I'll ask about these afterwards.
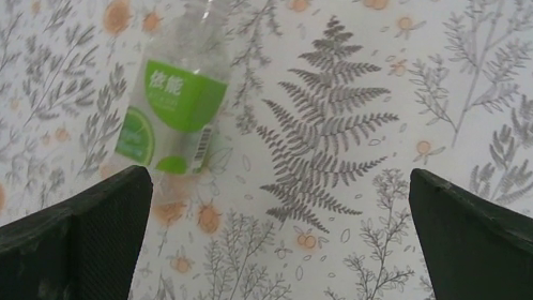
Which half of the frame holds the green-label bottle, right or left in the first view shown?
Left.
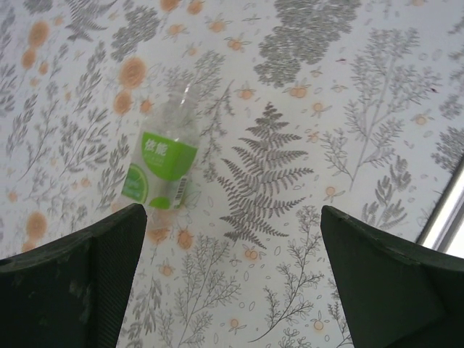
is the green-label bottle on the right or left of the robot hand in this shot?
Left.
